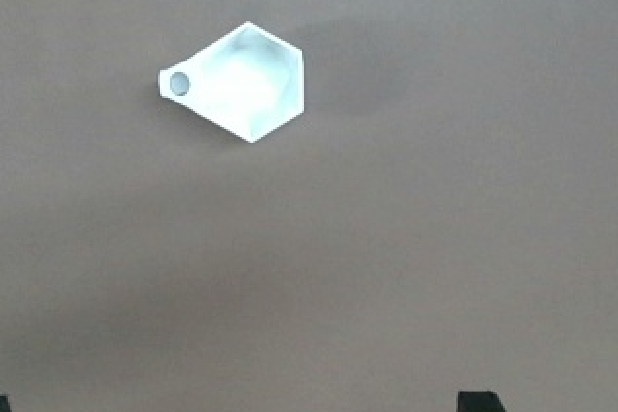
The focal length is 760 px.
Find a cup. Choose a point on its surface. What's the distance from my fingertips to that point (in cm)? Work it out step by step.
Where the fingertips would meet: at (235, 407), depth ≈ 16.4 cm
Cup: at (240, 82), depth ≈ 64.3 cm
Ahead = object depth − fingertip depth = 64.3 − 16.4 = 47.9 cm
Right of the fingertips ≈ -2.7 cm
Down from the fingertips ≈ -10.1 cm
Distance = √(ahead² + right² + down²) = √(47.9² + (-2.7)² + (-10.1)²) = 49.0 cm
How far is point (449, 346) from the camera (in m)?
0.679
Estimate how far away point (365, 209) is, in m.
0.664
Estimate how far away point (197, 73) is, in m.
0.632
